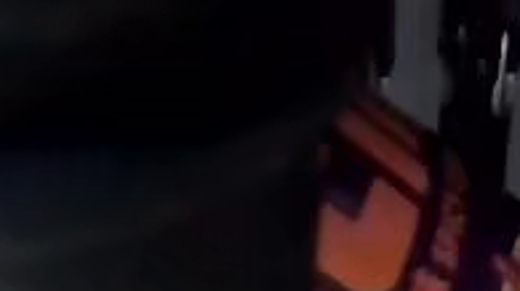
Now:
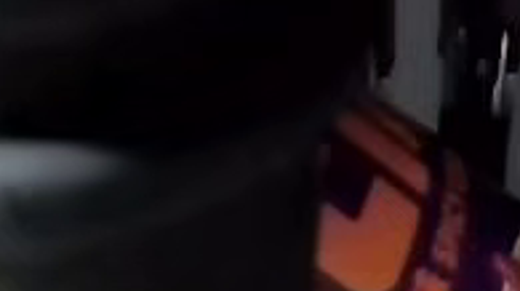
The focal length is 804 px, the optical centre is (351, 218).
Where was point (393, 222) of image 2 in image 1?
on the gripper
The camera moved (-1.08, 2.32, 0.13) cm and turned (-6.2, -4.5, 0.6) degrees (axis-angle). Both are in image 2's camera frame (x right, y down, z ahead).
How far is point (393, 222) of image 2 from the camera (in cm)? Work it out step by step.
Same point in image 1: it moves with the camera, so can't triangulate
Depth ≈ 8.6 cm
